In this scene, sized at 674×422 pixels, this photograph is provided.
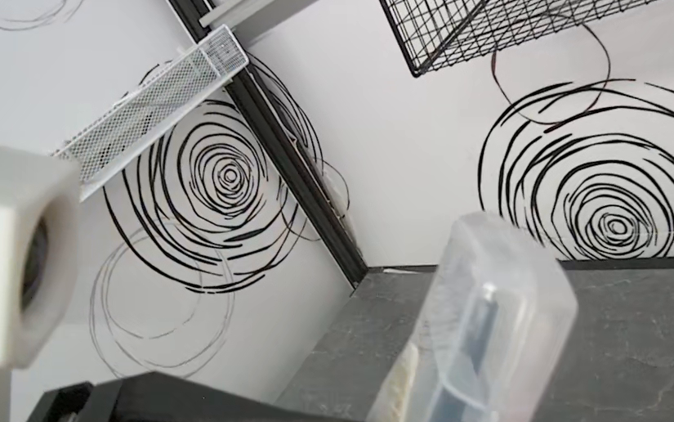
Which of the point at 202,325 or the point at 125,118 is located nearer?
the point at 125,118

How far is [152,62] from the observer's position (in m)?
0.759

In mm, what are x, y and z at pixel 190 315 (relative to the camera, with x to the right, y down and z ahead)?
(-199, 136, 753)

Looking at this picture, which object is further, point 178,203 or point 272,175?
point 272,175

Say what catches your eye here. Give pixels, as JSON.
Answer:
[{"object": "clear plastic pencil case", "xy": [470, 392]}]

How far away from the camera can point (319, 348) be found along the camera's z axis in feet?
2.585

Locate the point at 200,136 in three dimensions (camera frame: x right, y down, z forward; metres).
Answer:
(-0.192, -0.096, 0.793)

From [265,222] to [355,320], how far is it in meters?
0.198

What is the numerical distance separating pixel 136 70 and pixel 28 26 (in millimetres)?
126

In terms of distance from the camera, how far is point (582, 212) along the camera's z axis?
2.082 ft

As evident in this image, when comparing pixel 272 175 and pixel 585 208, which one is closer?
pixel 585 208

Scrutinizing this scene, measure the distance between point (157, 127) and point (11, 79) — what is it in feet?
0.527

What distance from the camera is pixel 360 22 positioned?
681 mm

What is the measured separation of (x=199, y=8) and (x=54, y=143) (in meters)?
0.264

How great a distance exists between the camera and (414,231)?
83.9 cm

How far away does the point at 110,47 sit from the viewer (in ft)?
2.379

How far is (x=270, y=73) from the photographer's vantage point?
0.835m

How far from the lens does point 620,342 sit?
51.0cm
